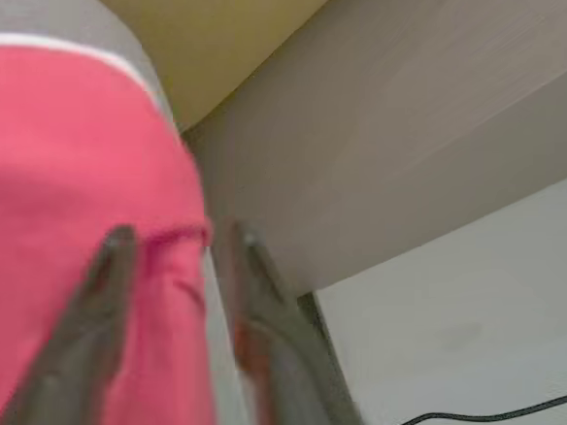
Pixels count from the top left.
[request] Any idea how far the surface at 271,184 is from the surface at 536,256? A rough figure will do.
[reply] Looks like 303mm.
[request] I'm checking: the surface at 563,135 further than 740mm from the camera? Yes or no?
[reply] No.
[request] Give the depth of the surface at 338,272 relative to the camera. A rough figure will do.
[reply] Around 652mm.
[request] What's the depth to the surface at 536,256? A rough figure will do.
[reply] Roughly 598mm from the viewpoint.
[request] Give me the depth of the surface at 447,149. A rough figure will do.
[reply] About 439mm.
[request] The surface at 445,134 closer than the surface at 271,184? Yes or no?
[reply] Yes.
